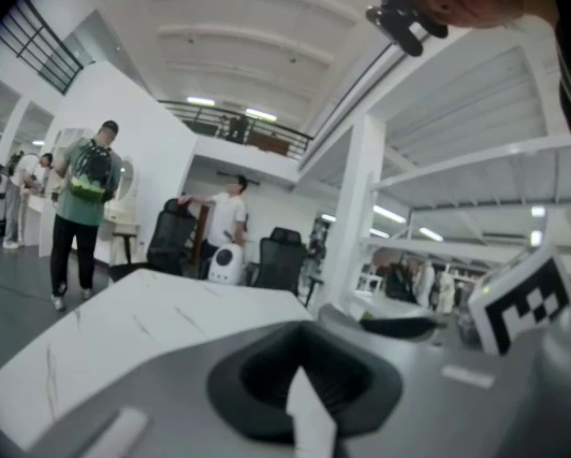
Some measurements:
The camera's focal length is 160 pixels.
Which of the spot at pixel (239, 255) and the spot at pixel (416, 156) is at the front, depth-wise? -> The spot at pixel (239, 255).
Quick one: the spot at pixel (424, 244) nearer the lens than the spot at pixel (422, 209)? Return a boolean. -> True
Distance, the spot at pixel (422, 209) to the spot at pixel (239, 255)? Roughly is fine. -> 1.7 meters.
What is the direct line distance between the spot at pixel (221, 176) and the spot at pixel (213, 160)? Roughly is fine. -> 0.7 meters.
